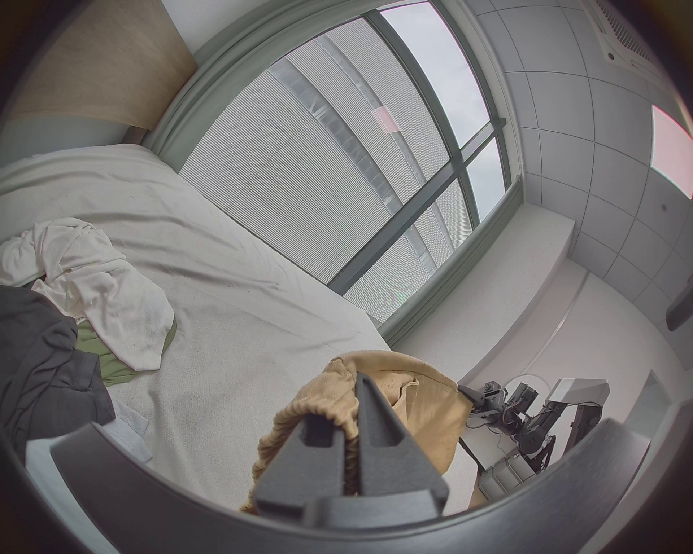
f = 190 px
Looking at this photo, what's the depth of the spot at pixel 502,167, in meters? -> Roughly 1.691 m from the viewpoint.
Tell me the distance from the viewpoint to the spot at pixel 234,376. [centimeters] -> Estimated at 28.9 cm.
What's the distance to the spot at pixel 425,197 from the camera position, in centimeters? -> It's about 140.6 cm away.
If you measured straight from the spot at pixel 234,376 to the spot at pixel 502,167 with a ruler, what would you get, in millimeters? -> The distance is about 3002 mm.
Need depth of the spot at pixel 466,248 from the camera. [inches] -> Roughly 69.2 in.
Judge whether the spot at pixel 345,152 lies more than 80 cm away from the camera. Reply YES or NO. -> YES
